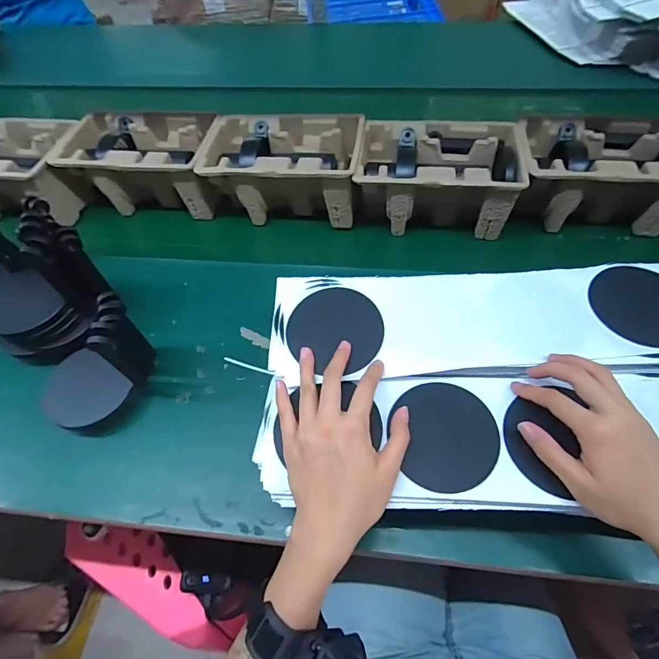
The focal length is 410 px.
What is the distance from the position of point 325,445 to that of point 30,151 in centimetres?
71.5

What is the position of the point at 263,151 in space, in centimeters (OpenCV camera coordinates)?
(-10.2, -27.9, 63.9)

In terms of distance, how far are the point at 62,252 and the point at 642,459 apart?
0.571 meters

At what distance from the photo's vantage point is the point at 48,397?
49.3 cm

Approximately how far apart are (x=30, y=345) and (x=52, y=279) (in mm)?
92

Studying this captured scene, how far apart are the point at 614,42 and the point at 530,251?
0.599 m

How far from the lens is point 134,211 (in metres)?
0.690

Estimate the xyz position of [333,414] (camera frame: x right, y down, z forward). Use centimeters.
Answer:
(0.4, 6.9, 33.6)

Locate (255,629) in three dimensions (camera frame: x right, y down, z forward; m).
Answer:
(-0.054, 0.222, 0.313)

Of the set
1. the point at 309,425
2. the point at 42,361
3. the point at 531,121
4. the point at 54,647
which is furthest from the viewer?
the point at 54,647

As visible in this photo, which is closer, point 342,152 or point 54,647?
point 342,152

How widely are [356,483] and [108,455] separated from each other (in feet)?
0.975

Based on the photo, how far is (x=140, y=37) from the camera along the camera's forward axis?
66.68 inches

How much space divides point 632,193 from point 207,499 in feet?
2.127

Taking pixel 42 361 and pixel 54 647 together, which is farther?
pixel 54 647

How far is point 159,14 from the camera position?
70.16 inches

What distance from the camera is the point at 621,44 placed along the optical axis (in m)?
0.813

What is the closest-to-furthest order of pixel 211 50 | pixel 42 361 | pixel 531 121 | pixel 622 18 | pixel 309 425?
1. pixel 309 425
2. pixel 42 361
3. pixel 531 121
4. pixel 622 18
5. pixel 211 50

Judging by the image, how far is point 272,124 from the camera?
0.619 metres

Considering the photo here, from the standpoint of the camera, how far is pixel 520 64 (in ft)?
3.268

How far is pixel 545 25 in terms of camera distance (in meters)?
0.949

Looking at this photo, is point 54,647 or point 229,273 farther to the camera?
point 54,647

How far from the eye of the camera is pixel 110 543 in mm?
664
